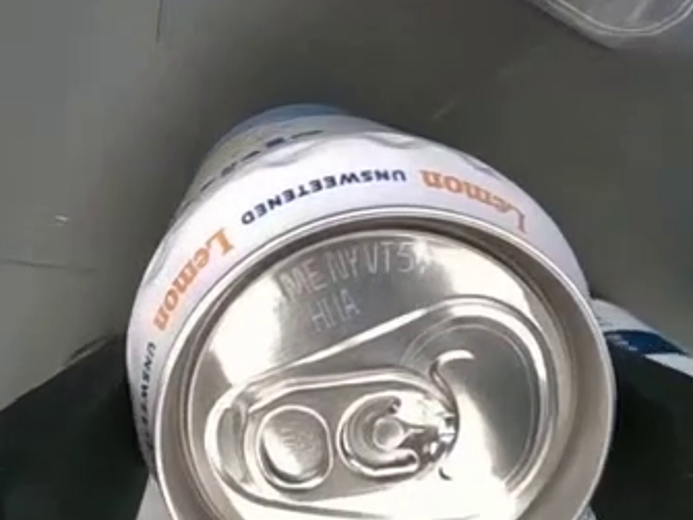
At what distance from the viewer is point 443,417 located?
8.5cm

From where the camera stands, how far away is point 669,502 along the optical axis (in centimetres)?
8.0

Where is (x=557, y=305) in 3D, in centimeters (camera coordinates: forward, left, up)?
(8.5, -2.6, -0.6)

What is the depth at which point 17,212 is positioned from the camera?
18.4 cm

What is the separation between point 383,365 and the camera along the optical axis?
0.082 metres

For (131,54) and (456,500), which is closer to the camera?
(456,500)

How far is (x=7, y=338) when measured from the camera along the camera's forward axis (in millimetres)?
194

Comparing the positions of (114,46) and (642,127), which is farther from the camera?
(642,127)

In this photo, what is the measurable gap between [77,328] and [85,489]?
13.0 centimetres

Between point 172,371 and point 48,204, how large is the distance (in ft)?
0.419

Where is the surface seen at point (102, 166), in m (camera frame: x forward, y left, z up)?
(0.183, 0.069, 0.026)

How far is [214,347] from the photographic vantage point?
8.0 centimetres

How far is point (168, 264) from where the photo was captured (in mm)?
84

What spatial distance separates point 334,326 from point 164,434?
0.078 ft

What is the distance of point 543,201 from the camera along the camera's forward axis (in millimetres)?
202

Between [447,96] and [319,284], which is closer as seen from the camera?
[319,284]

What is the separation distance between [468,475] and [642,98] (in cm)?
14.9

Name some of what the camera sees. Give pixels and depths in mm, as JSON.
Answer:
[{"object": "white lemon can", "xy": [373, 396], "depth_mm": 82}]
